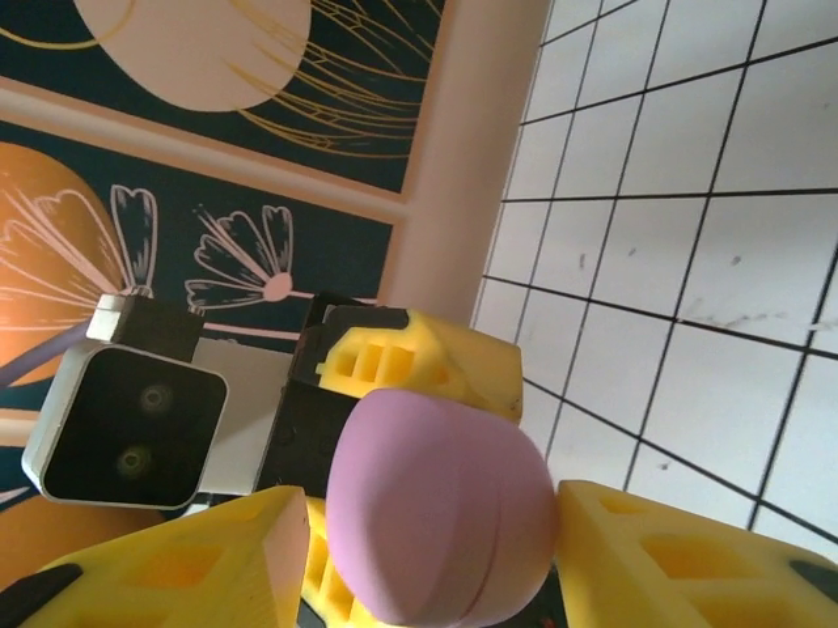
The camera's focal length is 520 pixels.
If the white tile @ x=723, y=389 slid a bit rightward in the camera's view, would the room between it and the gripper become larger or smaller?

larger

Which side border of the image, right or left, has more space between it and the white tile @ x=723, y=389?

left

